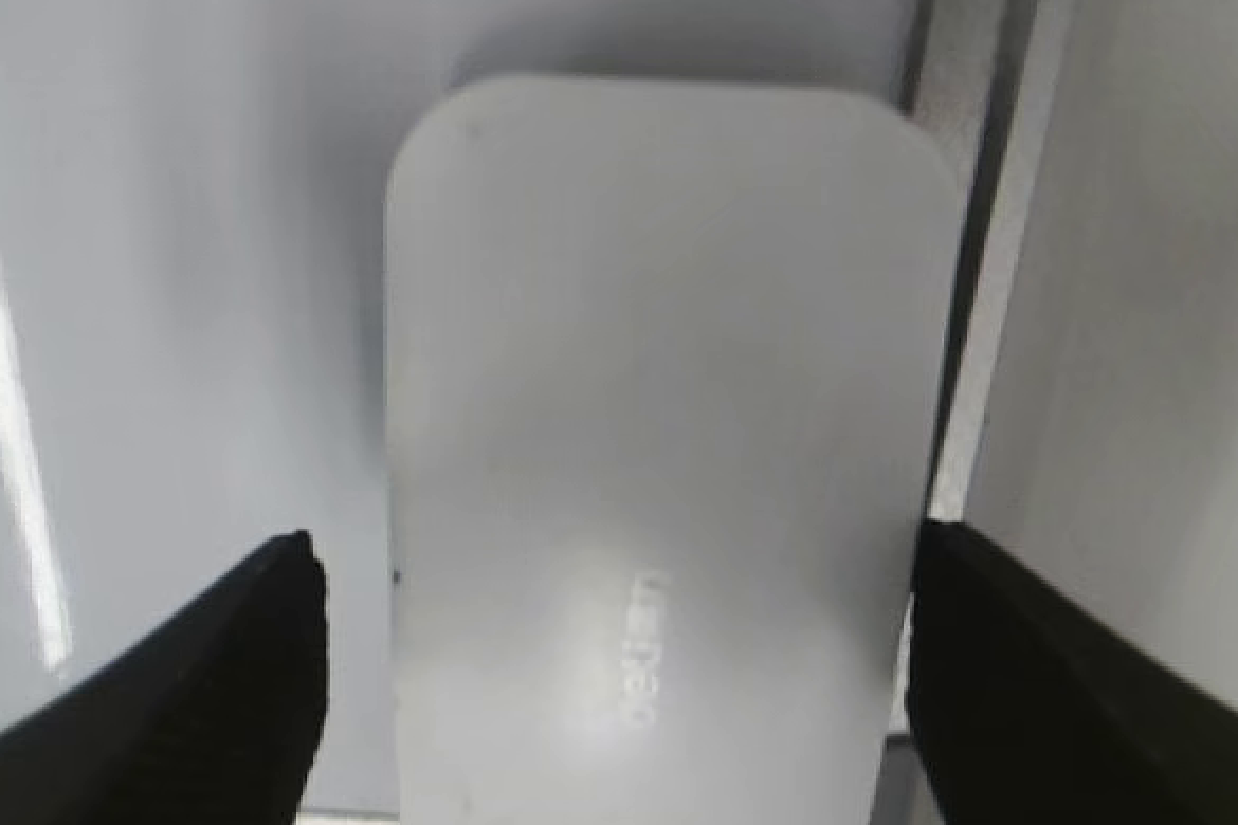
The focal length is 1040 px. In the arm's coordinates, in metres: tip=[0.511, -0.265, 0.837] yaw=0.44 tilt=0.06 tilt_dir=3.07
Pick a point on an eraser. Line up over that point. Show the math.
Eraser: pixel (663, 443)
Spot straight below the gripper: (613, 599)
Error right in the image ≈ 0.006 m
Error up in the image ≈ 0.019 m
Image right, in the arm's axes = (cos(yaw), sin(yaw)) = (cos(0.44), sin(0.44)) = (0.905, 0.426)
Image up, in the arm's axes = (-sin(yaw), cos(yaw)) = (-0.426, 0.905)
Move = error right × image right + error up × image up = 0.006 × (0.905, 0.426) + 0.019 × (-0.426, 0.905) = (-0.003, 0.020) m
New position = tip + move = (0.511, -0.265) + (-0.003, 0.020) = (0.508, -0.245) m
Distance to move = √((-0.003)² + 0.020²) = 0.02022 m
Lined up to begin with (within 0.02 m)? 0.02022 ≥ 0.02, so no
